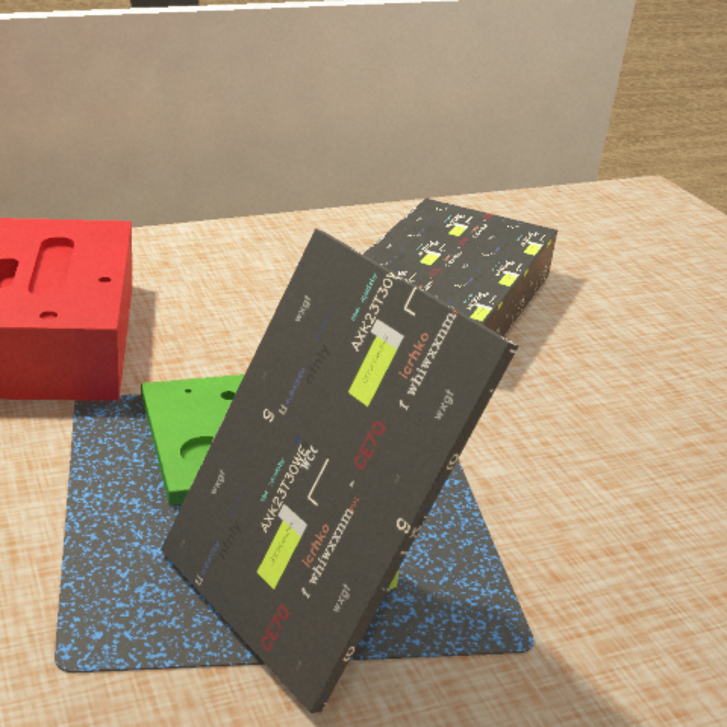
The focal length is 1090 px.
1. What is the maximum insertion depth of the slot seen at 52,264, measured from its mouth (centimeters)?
0.8
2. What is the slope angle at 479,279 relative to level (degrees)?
0
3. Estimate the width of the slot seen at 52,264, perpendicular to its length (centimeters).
2.8
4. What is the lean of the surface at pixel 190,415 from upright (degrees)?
90
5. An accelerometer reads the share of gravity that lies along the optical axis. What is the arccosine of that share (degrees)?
59
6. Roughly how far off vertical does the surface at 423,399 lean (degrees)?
28
